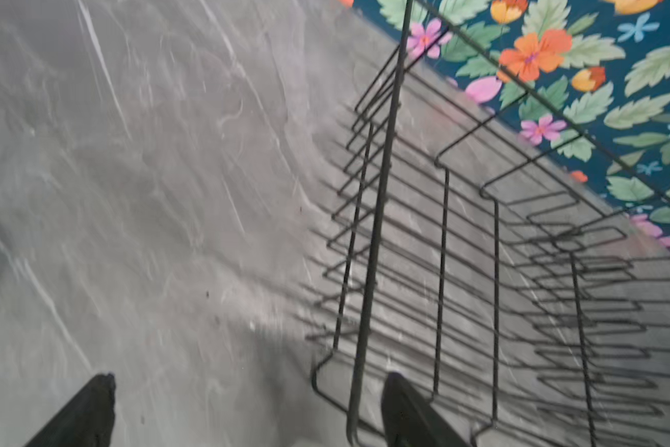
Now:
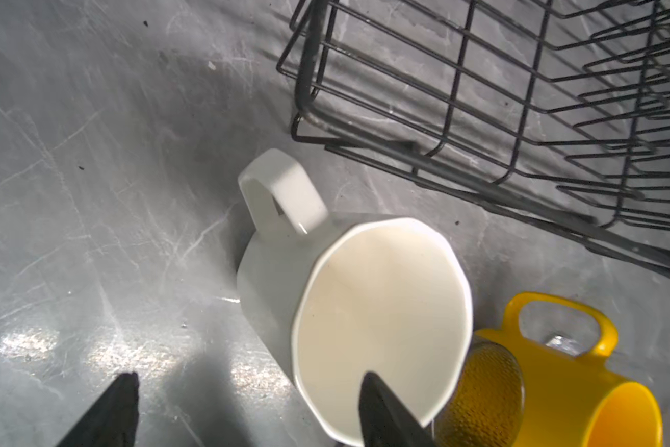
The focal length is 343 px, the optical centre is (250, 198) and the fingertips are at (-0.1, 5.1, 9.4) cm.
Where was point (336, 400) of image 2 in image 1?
out of view
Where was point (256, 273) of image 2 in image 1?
out of view
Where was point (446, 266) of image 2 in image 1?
out of view
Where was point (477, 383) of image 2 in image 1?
out of view
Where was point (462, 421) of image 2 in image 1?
out of view
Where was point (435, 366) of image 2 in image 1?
out of view
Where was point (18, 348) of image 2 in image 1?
out of view
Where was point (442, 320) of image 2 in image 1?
out of view
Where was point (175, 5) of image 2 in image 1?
[229, 279]
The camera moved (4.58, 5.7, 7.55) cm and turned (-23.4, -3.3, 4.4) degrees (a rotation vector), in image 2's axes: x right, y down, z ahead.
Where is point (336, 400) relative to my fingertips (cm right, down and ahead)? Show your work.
In image 1: out of view, so can't triangulate
Depth by eye ~ 14.3 cm
Right of the camera ~ 3.6 cm
Down from the camera ~ 7.9 cm
From the fingertips = (right, down, depth) - fingertips = (3.6, 7.9, 14.3) - (-0.1, 5.1, 9.4) = (3.7, 2.8, 4.9) cm
Between the fingers? no
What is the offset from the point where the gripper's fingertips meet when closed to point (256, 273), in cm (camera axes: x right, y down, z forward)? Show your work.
In image 1: out of view, so can't triangulate
Depth by eye ~ 17.5 cm
Right of the camera ~ 0.3 cm
Down from the camera ~ 3.6 cm
From the fingertips = (right, down, depth) - fingertips = (0.3, 3.6, 17.5) - (-0.1, 5.1, 9.4) = (0.4, -1.5, 8.1) cm
Between the fingers? no
